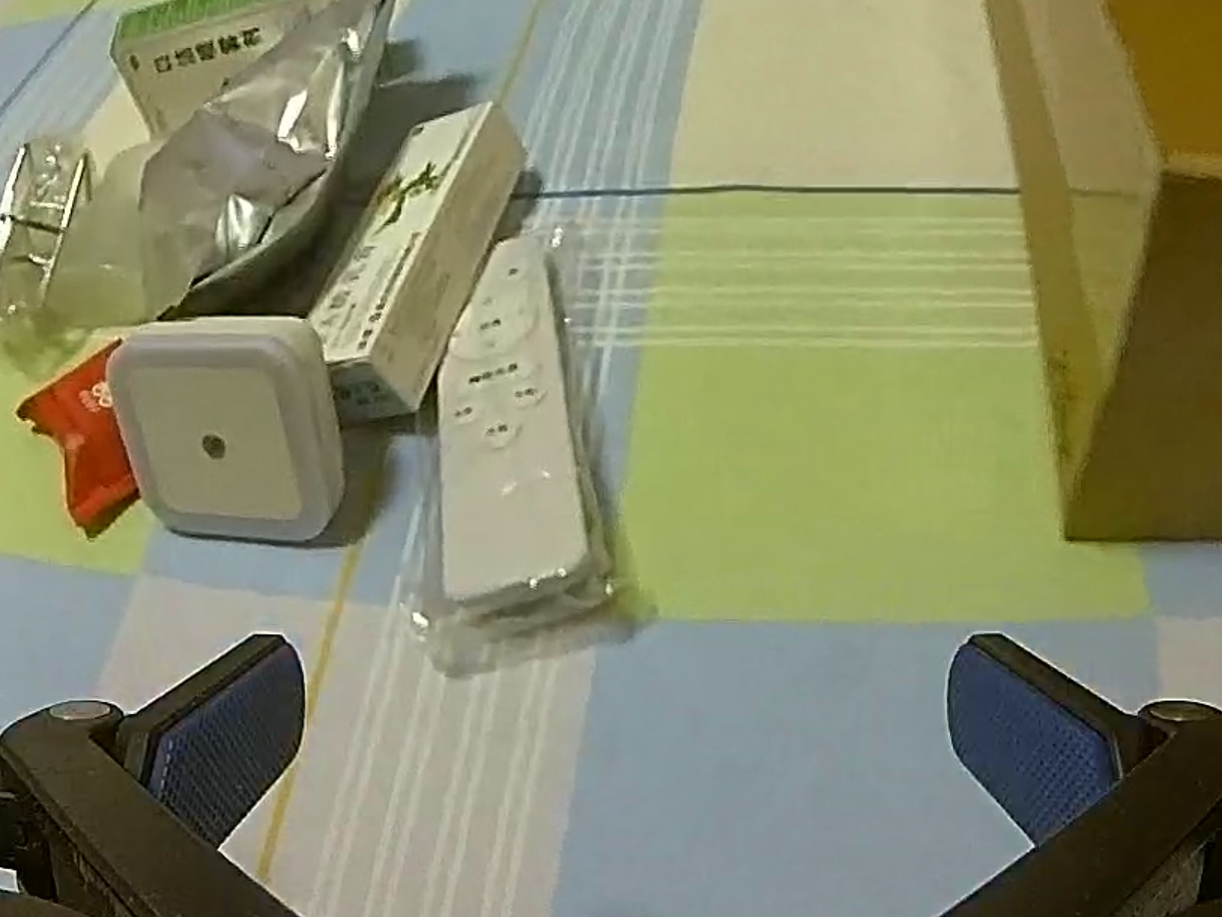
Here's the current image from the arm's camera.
In this image, the depth of the green-and-white box at <179, 53> is roughly 445 millimetres.
The real-world width of the remote at <513, 480> is close to 39 millimetres.
Along the camera's viewing axis, the remote at <513, 480> is 307 millimetres out.
